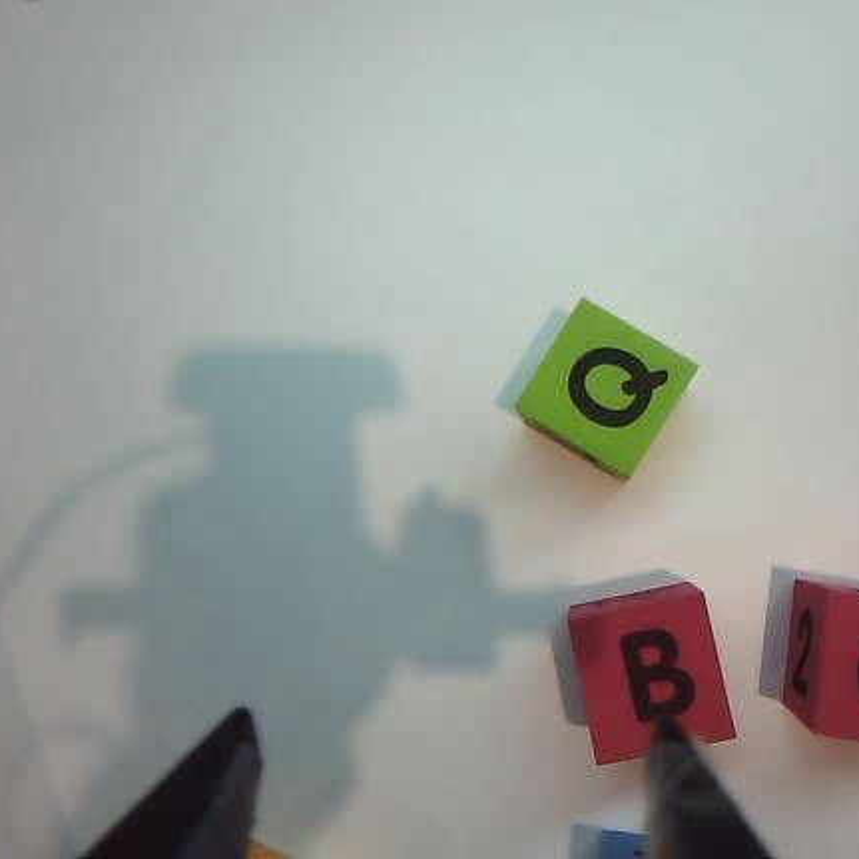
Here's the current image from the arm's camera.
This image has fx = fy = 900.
the red block at [644, 644] sideways correction ... 4.5 centimetres to the right
the lime-green block at [604, 389] L-R distance from jaws ... 3.2 centimetres to the right
forward TCP travel left to the red block at [644, 644] ... 17.4 centimetres
